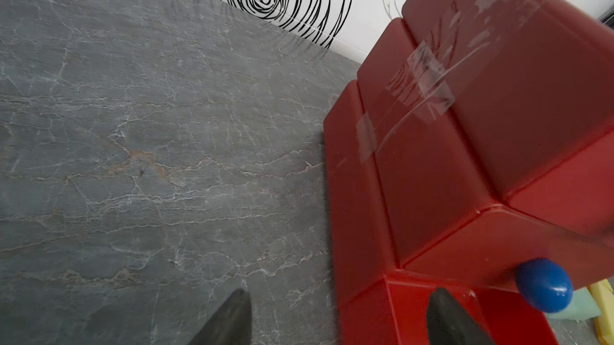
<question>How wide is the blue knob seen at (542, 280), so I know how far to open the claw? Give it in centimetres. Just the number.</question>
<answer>3.0</answer>
